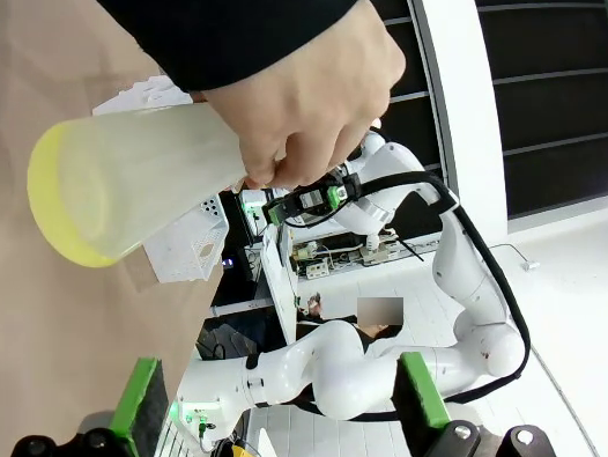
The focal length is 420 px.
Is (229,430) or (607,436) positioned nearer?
(229,430)

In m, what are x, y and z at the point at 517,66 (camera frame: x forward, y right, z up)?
(4.022, 2.387, 1.815)

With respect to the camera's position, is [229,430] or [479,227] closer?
[229,430]

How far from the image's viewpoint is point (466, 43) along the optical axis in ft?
12.664

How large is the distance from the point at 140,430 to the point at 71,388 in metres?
0.295

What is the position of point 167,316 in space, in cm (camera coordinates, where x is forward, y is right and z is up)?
(57.7, -19.9, -12.7)

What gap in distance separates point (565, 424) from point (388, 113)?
11.258 feet

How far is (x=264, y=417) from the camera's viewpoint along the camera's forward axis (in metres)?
3.267

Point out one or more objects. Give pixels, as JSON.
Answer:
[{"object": "wrists", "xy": [346, 30]}]

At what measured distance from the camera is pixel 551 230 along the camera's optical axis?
455.5cm

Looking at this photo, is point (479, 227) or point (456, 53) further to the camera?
point (479, 227)

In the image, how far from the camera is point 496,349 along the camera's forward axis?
2.280 ft

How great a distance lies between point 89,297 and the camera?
39.8 centimetres

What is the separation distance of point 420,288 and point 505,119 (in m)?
2.139

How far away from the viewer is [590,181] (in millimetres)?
4599

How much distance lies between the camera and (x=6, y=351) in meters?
0.260

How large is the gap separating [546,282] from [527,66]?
2.374m

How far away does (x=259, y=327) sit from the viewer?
2406mm
